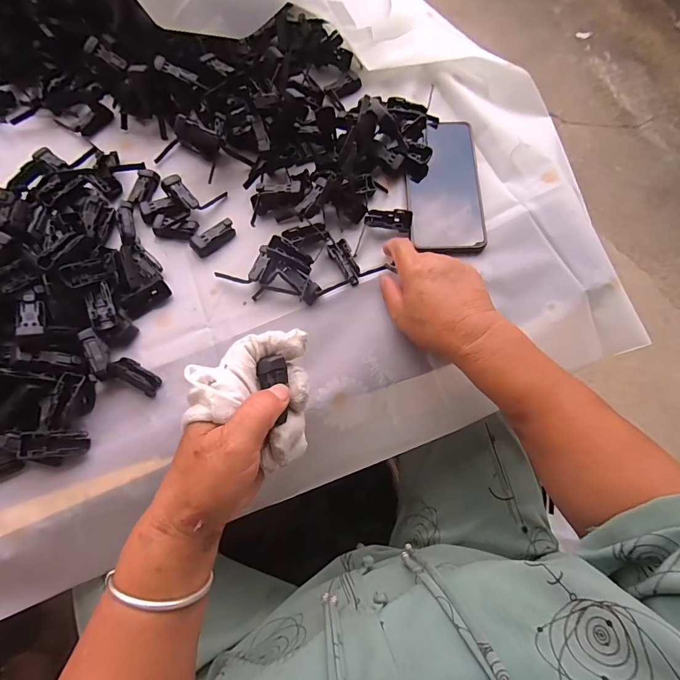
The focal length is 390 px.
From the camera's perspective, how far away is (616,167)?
3.678ft

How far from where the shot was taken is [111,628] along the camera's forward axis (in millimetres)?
221

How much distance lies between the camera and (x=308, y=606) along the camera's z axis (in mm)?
329

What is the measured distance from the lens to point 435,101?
1.544 ft

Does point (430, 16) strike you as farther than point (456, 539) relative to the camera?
Yes

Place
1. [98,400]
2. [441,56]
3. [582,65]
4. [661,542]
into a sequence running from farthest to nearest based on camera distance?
[582,65] > [441,56] > [98,400] > [661,542]

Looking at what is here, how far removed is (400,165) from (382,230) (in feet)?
0.26

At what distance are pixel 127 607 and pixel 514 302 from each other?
384 mm

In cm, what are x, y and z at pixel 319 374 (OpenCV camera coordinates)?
(-1.9, 3.2, 36.4)

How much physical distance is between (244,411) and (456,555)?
0.25 metres

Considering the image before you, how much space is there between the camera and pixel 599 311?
1.244 feet

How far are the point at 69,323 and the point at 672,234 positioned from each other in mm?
1347

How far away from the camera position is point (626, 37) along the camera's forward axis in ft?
4.39

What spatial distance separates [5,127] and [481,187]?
562 mm

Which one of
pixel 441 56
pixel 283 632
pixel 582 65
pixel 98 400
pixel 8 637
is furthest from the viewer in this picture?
pixel 582 65

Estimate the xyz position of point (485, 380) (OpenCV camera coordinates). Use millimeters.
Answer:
(115, 32, 310)

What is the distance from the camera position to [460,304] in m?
0.32

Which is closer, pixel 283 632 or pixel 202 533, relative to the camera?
pixel 202 533

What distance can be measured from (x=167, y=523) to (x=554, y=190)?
45.7 centimetres

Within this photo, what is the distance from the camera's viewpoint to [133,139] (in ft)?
1.52

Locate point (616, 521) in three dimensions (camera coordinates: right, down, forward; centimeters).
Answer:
(19.0, 12.5, 27.0)

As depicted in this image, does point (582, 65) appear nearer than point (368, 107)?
No

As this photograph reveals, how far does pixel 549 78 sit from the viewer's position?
3.929 ft
